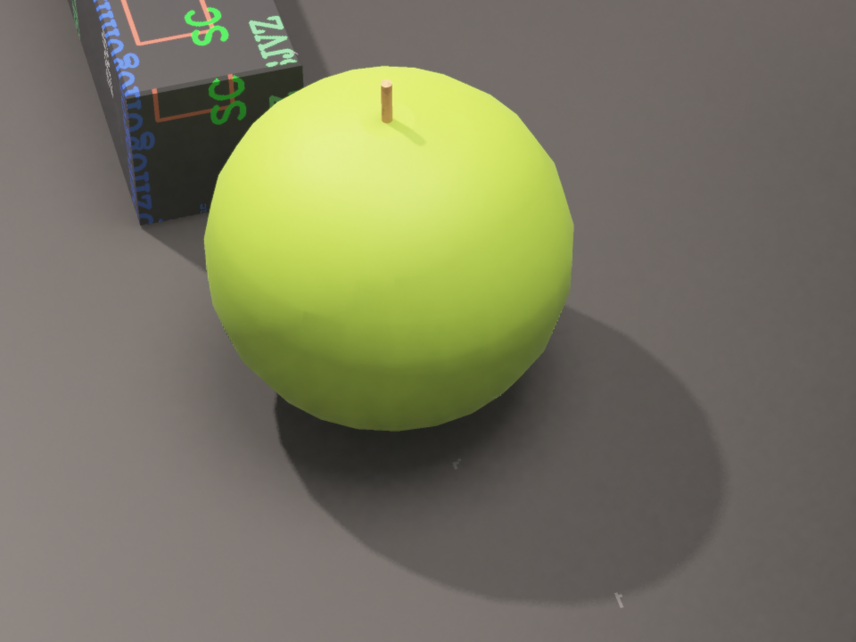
From the viewpoint of this photo, pixel (513, 336) is 23 in away.
Seen from the camera, pixel (84, 103) lies at a depth of 28 in.
The distance between the lens and pixel (94, 462) is 24 in.
The picture puts pixel (334, 242) at a depth of 22 in.
The distance between the camera and pixel (790, 620) comes out to 23 in.
